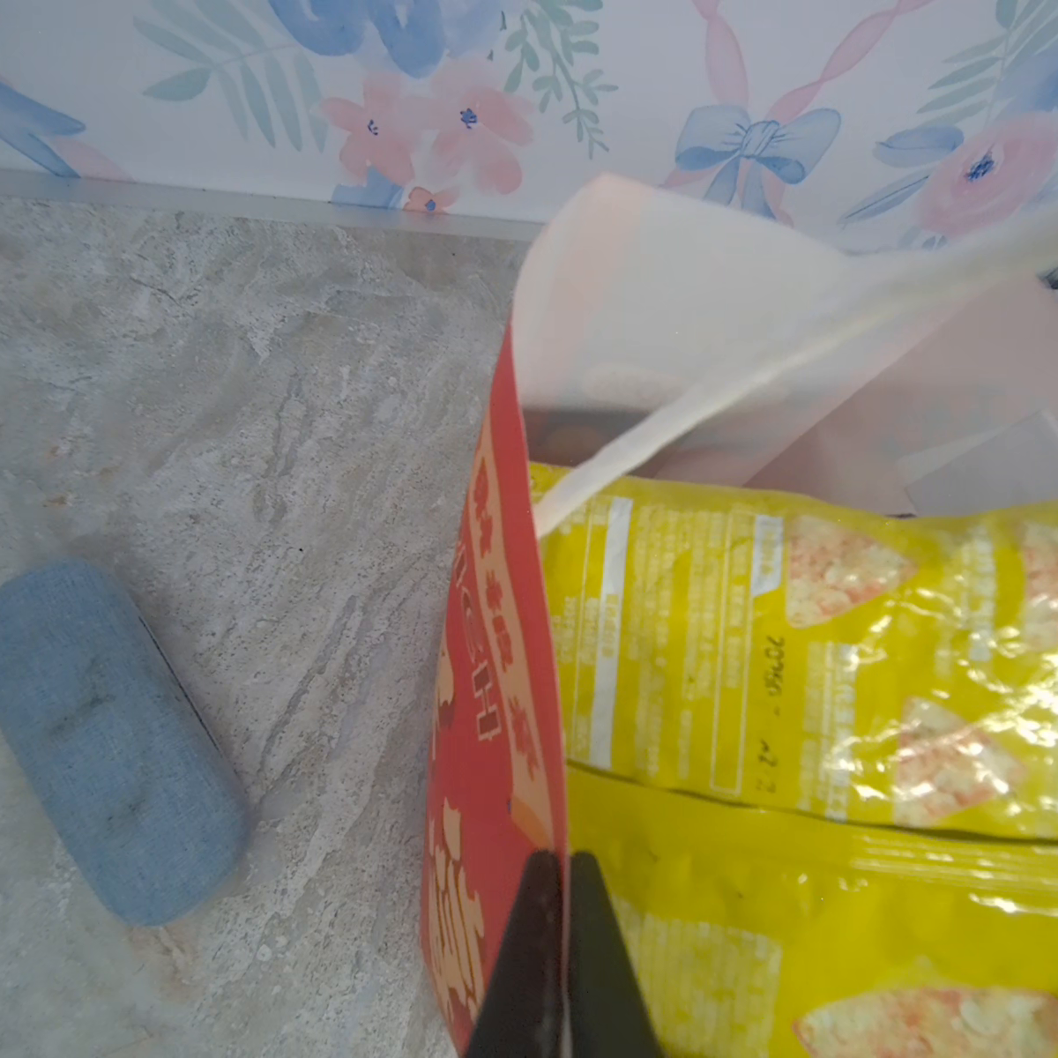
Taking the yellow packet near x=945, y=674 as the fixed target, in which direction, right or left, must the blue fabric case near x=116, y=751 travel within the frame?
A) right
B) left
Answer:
A
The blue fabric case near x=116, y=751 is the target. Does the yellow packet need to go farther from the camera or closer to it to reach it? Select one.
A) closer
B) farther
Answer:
B
